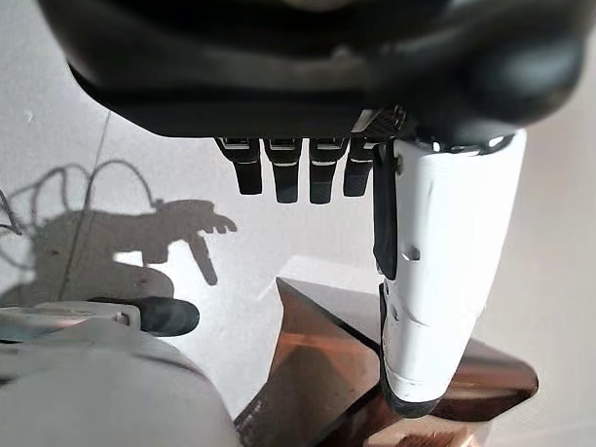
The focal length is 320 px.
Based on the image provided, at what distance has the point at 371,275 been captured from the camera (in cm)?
77.6

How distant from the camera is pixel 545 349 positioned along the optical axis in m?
0.978

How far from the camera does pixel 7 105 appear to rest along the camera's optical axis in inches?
20.93

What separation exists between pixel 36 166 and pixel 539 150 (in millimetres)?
1391

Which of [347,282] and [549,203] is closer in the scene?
[347,282]

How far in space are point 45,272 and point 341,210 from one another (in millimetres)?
577

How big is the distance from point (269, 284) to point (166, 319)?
20.4cm

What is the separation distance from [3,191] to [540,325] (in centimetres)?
137.7

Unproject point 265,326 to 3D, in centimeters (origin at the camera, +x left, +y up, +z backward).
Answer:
(6.7, -21.3, -65.6)

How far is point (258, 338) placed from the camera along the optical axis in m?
0.648

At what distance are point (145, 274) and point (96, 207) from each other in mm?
142

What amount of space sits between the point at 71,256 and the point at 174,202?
0.187 m

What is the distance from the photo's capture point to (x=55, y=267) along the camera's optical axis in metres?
0.532

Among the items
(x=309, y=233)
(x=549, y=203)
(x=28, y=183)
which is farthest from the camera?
(x=549, y=203)

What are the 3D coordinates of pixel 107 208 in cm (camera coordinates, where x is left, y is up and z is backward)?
(33.6, 2.6, -57.0)

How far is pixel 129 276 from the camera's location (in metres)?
0.571

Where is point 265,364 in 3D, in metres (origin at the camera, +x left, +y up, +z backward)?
(0.066, -0.287, -0.647)

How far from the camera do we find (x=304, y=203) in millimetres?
726

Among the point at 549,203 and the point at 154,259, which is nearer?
the point at 154,259

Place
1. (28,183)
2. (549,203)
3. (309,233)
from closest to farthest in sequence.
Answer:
(28,183)
(309,233)
(549,203)

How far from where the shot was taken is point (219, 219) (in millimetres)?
645

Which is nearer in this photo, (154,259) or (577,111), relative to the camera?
(154,259)

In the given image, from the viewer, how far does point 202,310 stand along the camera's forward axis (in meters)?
0.611
